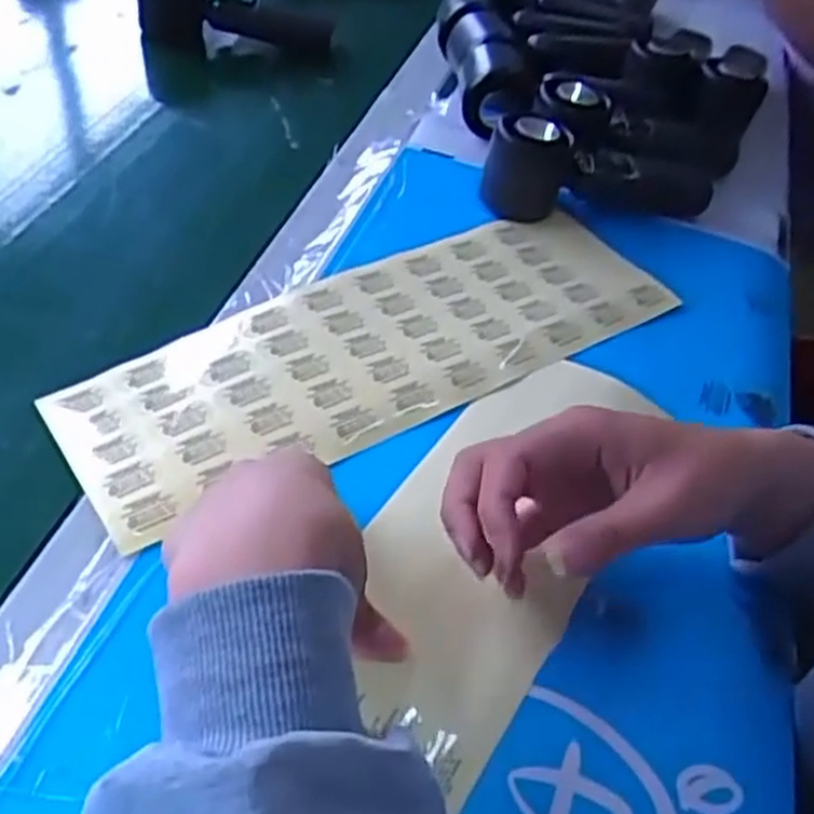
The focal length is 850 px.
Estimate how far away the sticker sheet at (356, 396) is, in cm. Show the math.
Edge pixels: (76, 481), (604, 246)
Actual size ≈ 33.4 cm
Apparent size = √((604 − 76)² + (481 − 246)²) = 578 px
Depth = focal length × actual size / apparent size = 850 × 33.4 / 578 = 49.1 cm
